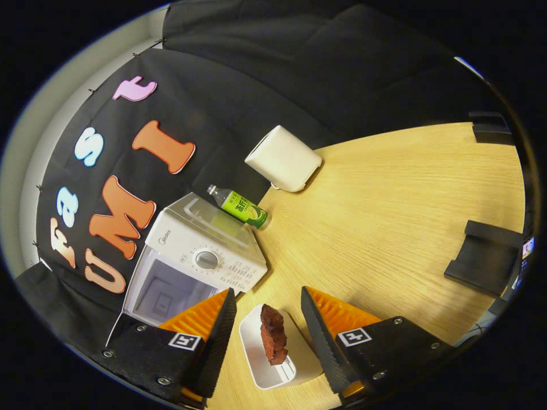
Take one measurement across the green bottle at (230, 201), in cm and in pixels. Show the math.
Physical span ≈ 18.6 cm
Endpoints: (208, 187), (264, 223)
Span in pixels = √((264 − 208)² + (223 − 187)²) = 67 px
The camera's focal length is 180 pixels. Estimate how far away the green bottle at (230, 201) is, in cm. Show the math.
Distance = focal length × physical span / span in pixels = 180 × 18.6 / 67 = 50.0 cm
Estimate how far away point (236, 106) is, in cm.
67.5
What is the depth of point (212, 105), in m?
0.65
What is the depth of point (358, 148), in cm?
31.9
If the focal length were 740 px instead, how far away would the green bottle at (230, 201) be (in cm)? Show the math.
Distance = focal length × physical span / span in pixels = 740 × 18.6 / 67 = 205.4 cm
